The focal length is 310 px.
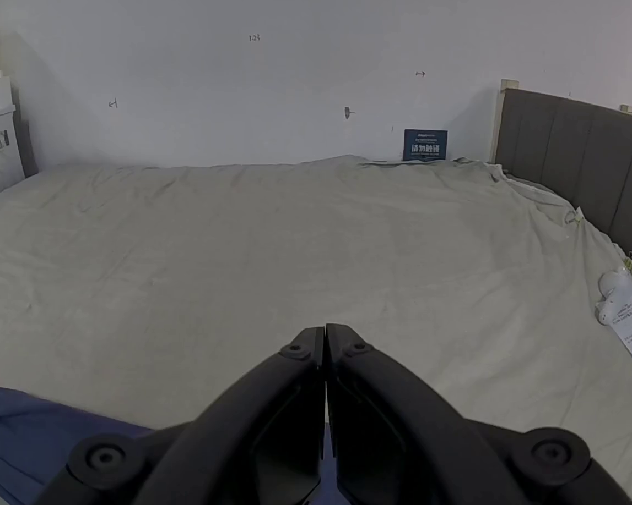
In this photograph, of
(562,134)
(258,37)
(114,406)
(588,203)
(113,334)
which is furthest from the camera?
(258,37)

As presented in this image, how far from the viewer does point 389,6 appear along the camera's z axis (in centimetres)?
84.6

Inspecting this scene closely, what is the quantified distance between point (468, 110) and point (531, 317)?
956 mm

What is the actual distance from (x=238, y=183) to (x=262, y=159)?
30.2cm

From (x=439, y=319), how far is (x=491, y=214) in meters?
0.379

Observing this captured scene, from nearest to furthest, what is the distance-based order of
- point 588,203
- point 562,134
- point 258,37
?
1. point 588,203
2. point 562,134
3. point 258,37

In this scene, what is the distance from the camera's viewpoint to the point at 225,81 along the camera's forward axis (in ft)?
3.317

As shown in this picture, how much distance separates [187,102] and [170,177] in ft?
1.086

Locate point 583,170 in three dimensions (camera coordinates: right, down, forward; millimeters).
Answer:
(661, -169, 564)

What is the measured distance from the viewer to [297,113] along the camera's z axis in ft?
3.530

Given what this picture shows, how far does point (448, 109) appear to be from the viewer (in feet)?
3.435

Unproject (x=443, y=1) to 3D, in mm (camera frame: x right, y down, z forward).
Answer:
(470, -898, 817)

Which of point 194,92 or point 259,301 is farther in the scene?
point 194,92

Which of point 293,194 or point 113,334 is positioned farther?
point 293,194

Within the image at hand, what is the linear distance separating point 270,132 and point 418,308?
914 mm

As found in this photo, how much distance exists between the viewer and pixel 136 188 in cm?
88.9

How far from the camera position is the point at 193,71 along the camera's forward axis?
0.987 metres

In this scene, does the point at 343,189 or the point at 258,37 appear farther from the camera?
the point at 258,37

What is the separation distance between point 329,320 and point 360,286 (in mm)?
89

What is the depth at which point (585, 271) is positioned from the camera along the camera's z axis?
45.2 centimetres

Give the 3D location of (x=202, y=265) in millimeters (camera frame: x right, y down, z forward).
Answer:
(-207, 28, 554)

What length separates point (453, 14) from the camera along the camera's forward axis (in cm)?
84.2

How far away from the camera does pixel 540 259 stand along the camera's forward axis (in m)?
0.505
